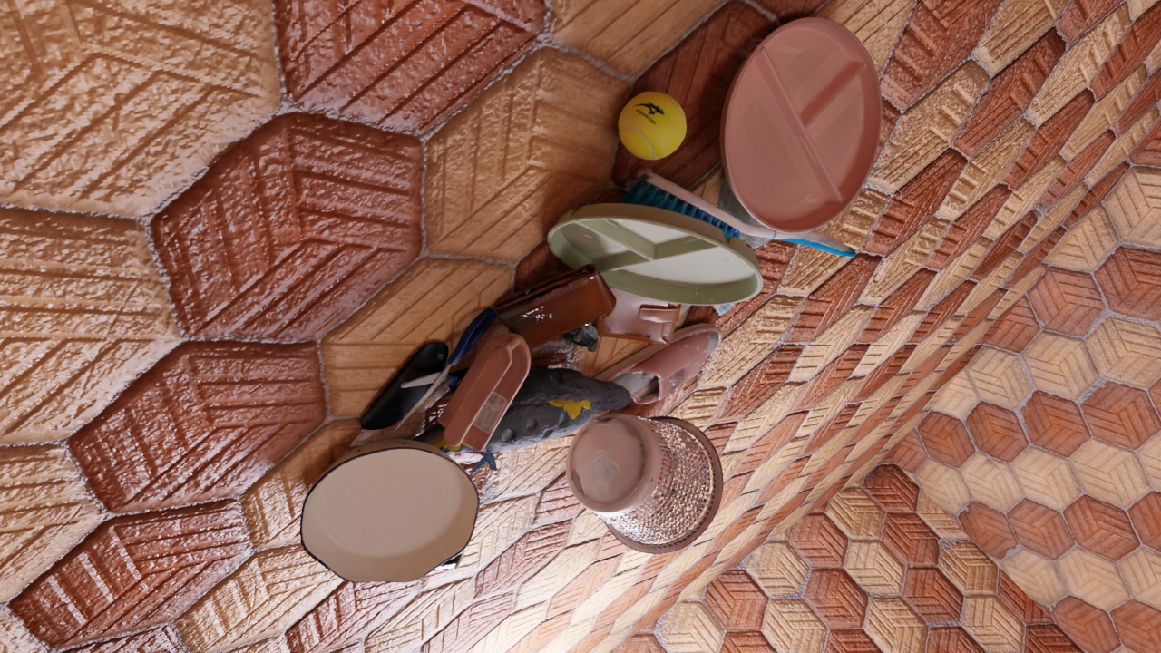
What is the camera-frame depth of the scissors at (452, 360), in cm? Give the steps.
Edge pixels: (494, 309), (396, 427)
Actual size across the view ≈ 16.8 cm
Apparent size = √((494 − 396)² + (427 − 309)²) = 153 px
Focal length ≈ 830 px
Depth = focal length × actual size ÷ apparent size = 830 × 16.8 ÷ 153 = 91.1 cm
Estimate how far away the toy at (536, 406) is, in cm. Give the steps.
Edge pixels: (416, 439), (630, 396)
Actual size across the view ≈ 27.9 cm
Apparent size = √((630 − 416)² + (439 − 396)²) = 218 px
Depth = focal length × actual size ÷ apparent size = 830 × 27.9 ÷ 218 = 106.2 cm
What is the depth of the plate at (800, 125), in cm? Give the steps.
Edge pixels: (805, 17), (803, 231)
Actual size across the view ≈ 23.6 cm
Apparent size = √((805 − 803)² + (231 − 17)²) = 214 px
Depth = focal length × actual size ÷ apparent size = 830 × 23.6 ÷ 214 = 91.5 cm
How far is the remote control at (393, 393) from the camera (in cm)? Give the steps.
Edge pixels: (444, 343), (369, 430)
Actual size across the view ≈ 12.7 cm
Apparent size = √((444 − 369)² + (430 − 343)²) = 115 px
Depth = focal length × actual size ÷ apparent size = 830 × 12.7 ÷ 115 = 91.7 cm
